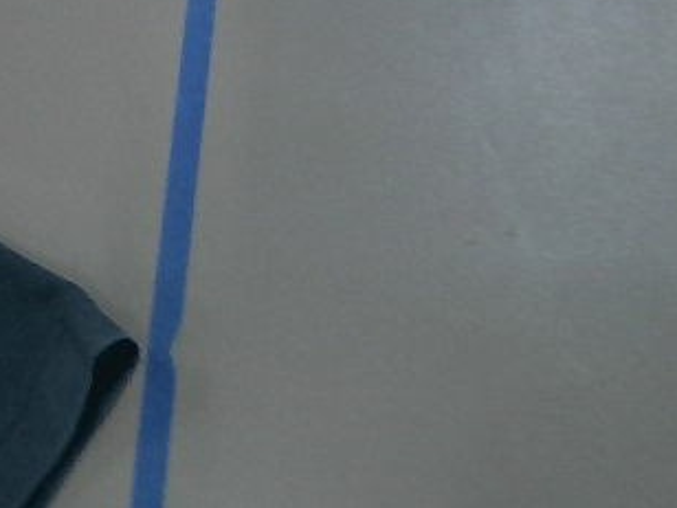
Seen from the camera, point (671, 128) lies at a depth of 29.7 cm.
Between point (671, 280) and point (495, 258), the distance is 4.8 cm.
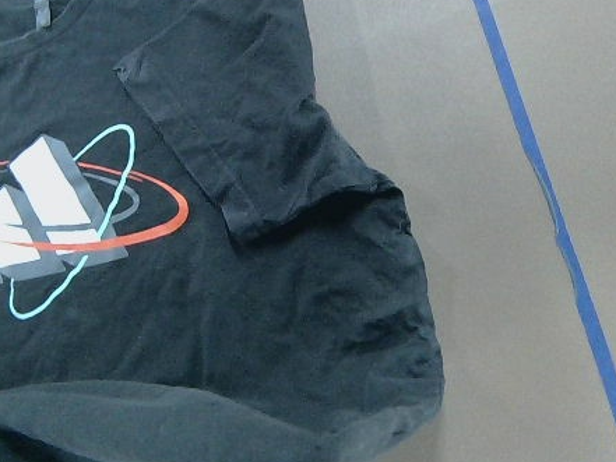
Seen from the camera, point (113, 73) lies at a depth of 50.8 cm.
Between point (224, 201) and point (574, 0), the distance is 28.8 cm.
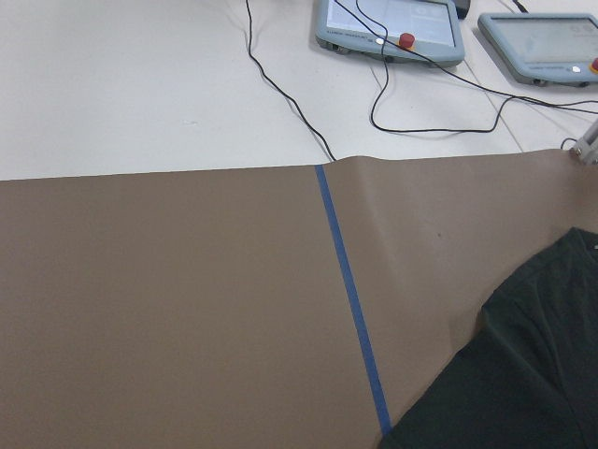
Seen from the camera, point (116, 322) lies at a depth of 39.6 cm.
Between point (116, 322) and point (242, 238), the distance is 14.5 cm.
